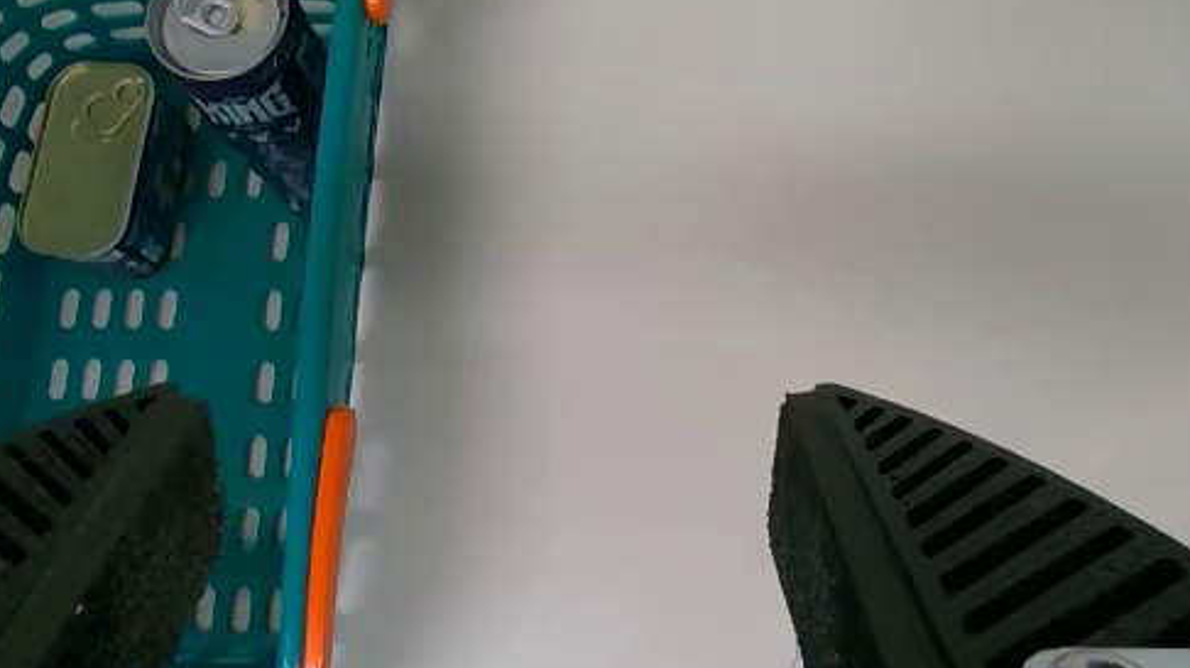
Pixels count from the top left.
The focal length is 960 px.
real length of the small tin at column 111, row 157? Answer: around 0.101 m
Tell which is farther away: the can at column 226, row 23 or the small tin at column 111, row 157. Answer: the small tin
